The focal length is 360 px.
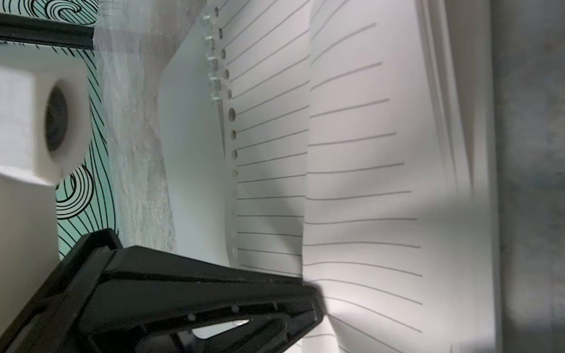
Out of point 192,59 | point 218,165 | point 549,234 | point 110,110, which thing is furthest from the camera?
point 110,110

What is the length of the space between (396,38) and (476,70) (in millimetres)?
24

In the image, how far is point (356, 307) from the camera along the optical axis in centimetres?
12.7

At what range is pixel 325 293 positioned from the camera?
14.2cm

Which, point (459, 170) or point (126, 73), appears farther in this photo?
point (126, 73)

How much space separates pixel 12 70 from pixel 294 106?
0.094 metres

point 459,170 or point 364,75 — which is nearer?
point 459,170

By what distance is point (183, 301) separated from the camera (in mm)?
127

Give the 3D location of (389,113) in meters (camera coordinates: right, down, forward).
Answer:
(0.032, -0.017, 0.109)

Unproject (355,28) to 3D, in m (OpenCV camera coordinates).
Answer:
(0.023, -0.042, 0.116)

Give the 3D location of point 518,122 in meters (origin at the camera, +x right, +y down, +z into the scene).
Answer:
(0.056, -0.012, 0.085)

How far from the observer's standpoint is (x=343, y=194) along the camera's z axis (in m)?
0.127

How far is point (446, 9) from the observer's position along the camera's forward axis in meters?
0.095

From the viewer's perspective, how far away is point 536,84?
0.082 m

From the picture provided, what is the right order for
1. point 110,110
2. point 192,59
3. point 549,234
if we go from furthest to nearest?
point 110,110 > point 192,59 > point 549,234

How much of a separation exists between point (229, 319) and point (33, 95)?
0.092m

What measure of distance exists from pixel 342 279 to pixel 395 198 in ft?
0.132

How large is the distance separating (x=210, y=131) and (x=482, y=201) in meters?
0.181

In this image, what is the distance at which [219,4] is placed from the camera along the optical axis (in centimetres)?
21.4

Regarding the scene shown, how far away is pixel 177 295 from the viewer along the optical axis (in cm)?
12.8

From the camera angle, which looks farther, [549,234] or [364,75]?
[364,75]

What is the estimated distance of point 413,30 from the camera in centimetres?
10.0

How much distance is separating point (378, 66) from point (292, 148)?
0.056m
